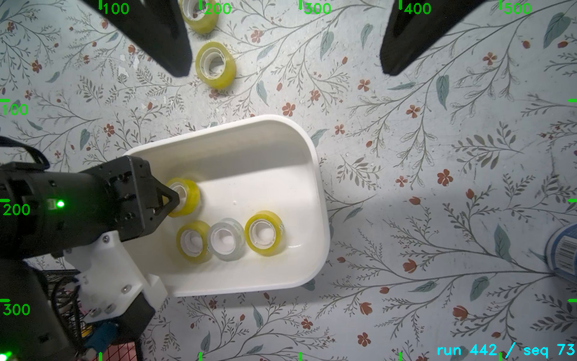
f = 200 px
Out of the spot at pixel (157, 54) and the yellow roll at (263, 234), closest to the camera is the spot at pixel (157, 54).
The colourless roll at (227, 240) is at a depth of 28 cm.
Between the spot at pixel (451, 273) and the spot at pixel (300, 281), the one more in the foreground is the spot at pixel (300, 281).
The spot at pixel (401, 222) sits 24 cm from the camera.
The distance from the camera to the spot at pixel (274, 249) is 25 cm.
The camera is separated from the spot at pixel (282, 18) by 25 cm.
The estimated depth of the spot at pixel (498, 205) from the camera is 22 cm.
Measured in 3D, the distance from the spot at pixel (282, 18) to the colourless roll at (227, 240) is 28 cm.
